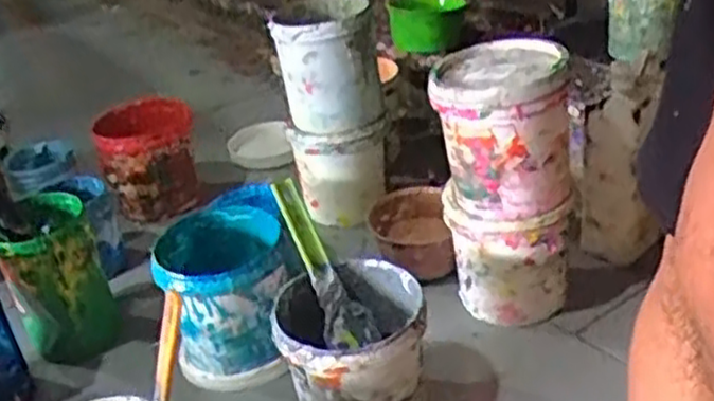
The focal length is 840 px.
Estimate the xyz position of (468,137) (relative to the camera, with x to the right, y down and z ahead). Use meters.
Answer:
(0.096, -0.055, 0.721)

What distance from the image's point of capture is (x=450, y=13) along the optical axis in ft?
3.748

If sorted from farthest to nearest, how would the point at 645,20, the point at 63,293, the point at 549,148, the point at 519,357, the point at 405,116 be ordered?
the point at 405,116
the point at 645,20
the point at 63,293
the point at 519,357
the point at 549,148

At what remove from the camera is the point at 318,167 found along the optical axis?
0.937 meters

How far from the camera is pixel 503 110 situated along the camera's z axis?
695mm

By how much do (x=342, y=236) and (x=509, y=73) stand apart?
1.219ft

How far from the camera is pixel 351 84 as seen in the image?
91.1cm

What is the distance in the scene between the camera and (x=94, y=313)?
971 mm

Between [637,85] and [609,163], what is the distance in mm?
81

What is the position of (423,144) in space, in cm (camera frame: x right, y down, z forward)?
(9.2, -7.8, 116.2)

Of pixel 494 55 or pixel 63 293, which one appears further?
pixel 63 293

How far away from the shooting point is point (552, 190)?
746 mm

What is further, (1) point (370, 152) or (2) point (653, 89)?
(1) point (370, 152)

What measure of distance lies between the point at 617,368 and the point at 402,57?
1.810 ft

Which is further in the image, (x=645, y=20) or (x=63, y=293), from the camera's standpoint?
(x=645, y=20)

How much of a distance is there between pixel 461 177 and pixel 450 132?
4.0cm

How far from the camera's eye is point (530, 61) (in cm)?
73.9

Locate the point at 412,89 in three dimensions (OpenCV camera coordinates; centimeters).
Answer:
(7.6, -15.2, 114.5)

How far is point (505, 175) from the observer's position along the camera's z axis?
28.79 inches

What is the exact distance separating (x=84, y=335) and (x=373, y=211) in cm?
38.2

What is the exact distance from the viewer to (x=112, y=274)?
944mm

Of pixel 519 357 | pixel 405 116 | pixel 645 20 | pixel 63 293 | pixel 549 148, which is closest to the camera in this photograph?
pixel 549 148

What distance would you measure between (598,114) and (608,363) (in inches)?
9.65
